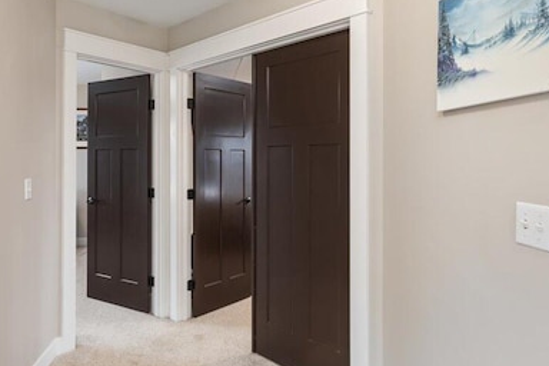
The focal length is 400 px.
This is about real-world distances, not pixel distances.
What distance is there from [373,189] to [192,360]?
1653 millimetres

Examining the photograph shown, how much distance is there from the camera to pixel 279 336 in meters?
2.74

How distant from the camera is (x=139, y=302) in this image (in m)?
3.44

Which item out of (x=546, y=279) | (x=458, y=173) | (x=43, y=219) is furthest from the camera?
(x=43, y=219)

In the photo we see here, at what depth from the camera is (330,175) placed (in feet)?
7.80

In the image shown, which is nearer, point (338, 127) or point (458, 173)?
point (458, 173)

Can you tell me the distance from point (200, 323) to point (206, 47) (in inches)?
86.9

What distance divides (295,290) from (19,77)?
2.06 m

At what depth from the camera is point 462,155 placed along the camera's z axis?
1.53 m

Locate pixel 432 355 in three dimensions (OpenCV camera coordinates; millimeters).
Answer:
(584, 657, 1721)

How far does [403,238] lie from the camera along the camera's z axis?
1.93 m

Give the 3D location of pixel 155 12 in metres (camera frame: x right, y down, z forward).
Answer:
(-0.91, -1.30, 2.87)

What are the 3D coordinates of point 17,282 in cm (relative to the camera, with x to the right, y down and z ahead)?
(-140, 54, 201)

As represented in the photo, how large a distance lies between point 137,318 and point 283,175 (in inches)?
72.7

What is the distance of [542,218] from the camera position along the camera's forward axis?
120 cm

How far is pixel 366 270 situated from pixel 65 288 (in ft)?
6.45

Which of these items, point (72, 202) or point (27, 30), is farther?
point (72, 202)

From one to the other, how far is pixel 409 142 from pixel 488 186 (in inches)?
19.9

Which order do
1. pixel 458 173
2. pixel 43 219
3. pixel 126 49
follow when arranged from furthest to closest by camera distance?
pixel 126 49, pixel 43 219, pixel 458 173

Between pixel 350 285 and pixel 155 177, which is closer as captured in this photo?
pixel 350 285

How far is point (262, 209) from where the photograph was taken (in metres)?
2.78

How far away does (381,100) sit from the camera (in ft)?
6.86

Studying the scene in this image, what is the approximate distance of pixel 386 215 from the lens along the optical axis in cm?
208
